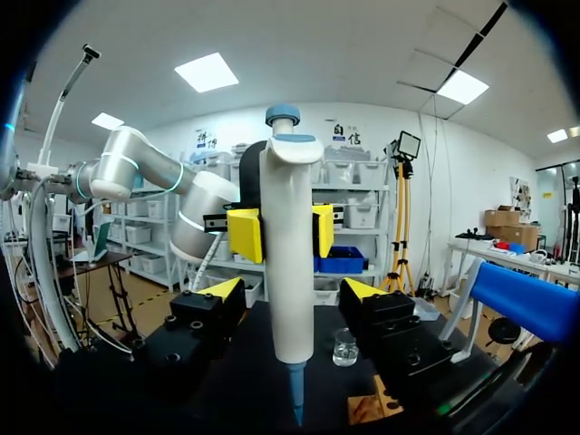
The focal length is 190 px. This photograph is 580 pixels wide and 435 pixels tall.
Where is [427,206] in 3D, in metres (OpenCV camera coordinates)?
(1.787, -0.079, 2.114)

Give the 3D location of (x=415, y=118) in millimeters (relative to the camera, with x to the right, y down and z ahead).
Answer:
(1785, -1377, 2144)

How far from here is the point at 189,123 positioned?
257.5 centimetres

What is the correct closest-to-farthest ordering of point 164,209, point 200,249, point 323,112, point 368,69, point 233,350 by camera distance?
point 200,249, point 233,350, point 368,69, point 164,209, point 323,112

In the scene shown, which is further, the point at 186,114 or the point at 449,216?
the point at 186,114

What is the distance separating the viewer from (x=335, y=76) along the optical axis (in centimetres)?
174.3

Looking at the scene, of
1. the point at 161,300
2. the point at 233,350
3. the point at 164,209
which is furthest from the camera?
the point at 164,209

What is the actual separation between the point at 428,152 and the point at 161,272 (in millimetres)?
4247

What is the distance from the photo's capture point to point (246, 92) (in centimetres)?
210.4

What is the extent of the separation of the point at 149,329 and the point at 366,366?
1854 mm

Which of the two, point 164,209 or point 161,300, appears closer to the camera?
point 161,300

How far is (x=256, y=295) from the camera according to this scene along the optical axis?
1.829 m

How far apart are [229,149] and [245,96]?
2.578ft

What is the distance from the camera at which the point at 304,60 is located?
150.5cm

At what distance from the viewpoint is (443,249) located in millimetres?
2087

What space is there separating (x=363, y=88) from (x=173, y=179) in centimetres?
235.1

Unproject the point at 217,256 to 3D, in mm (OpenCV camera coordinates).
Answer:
(-837, 494, 1953)

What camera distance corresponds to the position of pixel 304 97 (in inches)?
87.91

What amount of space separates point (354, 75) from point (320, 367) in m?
2.403

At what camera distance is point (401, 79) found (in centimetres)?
153.8

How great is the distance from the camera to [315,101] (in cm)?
232.8

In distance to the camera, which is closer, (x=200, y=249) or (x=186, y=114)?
(x=200, y=249)

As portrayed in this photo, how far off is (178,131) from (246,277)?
258.4 centimetres
